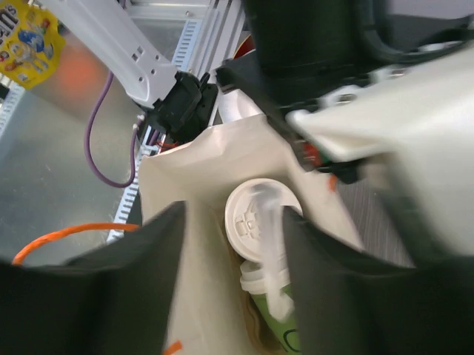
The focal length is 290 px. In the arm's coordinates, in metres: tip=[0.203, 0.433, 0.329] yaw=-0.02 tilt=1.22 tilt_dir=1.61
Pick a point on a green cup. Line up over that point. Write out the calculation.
Green cup: at (285, 332)
Spot straight below the gripper: (260, 245)
Error right in the image ≈ 0.022 m
Error up in the image ≈ -0.086 m
Image right, in the arm's axes = (cos(yaw), sin(yaw)) = (cos(-0.02), sin(-0.02)) = (1.000, -0.020)
Image up, in the arm's axes = (-sin(yaw), cos(yaw)) = (0.020, 1.000)
Move = error right × image right + error up × image up = 0.022 × (1.000, -0.020) + (-0.086) × (0.020, 1.000) = (0.020, -0.086) m
New position = tip + move = (0.203, 0.433) + (0.020, -0.086) = (0.223, 0.347) m
Length of the move = √(0.020² + (-0.086)²) = 0.088 m
Lined up already (within 0.02 m)? 0.088 ≥ 0.02, so no
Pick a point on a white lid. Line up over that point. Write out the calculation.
White lid: at (242, 229)
Spot straight below the gripper: (260, 245)
Error right in the image ≈ -0.017 m
Error up in the image ≈ 0.016 m
Image right, in the arm's axes = (cos(yaw), sin(yaw)) = (cos(-0.02), sin(-0.02)) = (1.000, -0.020)
Image up, in the arm's axes = (-sin(yaw), cos(yaw)) = (0.020, 1.000)
Move = error right × image right + error up × image up = -0.017 × (1.000, -0.020) + 0.016 × (0.020, 1.000) = (-0.017, 0.016) m
New position = tip + move = (0.203, 0.433) + (-0.017, 0.016) = (0.186, 0.449) m
Length of the move = √((-0.017)² + 0.016²) = 0.023 m
Lined up already (within 0.02 m)? 0.023 ≥ 0.02, so no
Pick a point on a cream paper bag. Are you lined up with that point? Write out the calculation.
Cream paper bag: at (200, 173)
Spot straight below the gripper: (260, 245)
Error right in the image ≈ -0.052 m
Error up in the image ≈ 0.065 m
Image right, in the arm's axes = (cos(yaw), sin(yaw)) = (cos(-0.02), sin(-0.02)) = (1.000, -0.020)
Image up, in the arm's axes = (-sin(yaw), cos(yaw)) = (0.020, 1.000)
Move = error right × image right + error up × image up = -0.052 × (1.000, -0.020) + 0.065 × (0.020, 1.000) = (-0.051, 0.066) m
New position = tip + move = (0.203, 0.433) + (-0.051, 0.066) = (0.152, 0.499) m
Length of the move = √((-0.051)² + 0.066²) = 0.083 m
Lined up (within 0.02 m)? 0.083 ≥ 0.02, so no
